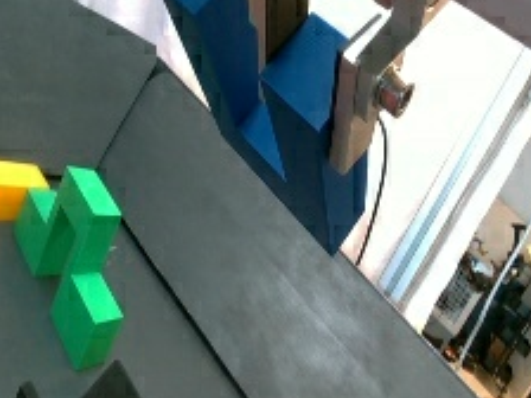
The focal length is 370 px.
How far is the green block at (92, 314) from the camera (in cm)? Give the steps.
Physical size ≈ 6.0 cm
Endpoints: (57, 331), (117, 304)
Size in pixels = √((117 - 57)² + (331 - 304)²) = 66 px
Depth = focal length · physical size / size in pixels = 370 · 6.0 / 66 = 33.6 cm
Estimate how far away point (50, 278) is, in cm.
39.5
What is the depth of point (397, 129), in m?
0.63
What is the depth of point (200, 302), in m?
0.49
